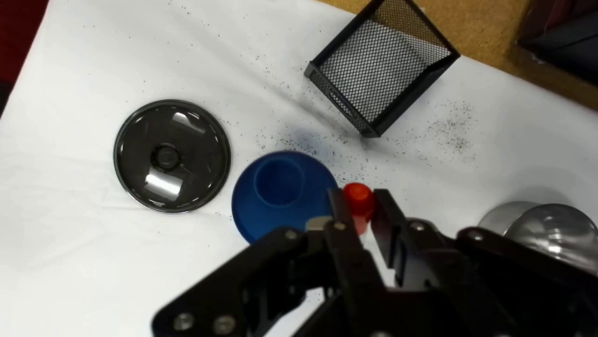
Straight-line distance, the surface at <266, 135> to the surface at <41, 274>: 11 inches.
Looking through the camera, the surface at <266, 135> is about 15 inches away.
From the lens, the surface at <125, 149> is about 14 inches away.
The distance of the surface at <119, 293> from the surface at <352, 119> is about 12 inches.
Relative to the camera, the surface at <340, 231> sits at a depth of 5 inches.
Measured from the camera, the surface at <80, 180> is 14 inches away.
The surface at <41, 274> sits 14 inches from the camera.
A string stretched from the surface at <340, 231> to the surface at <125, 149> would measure 12 inches.
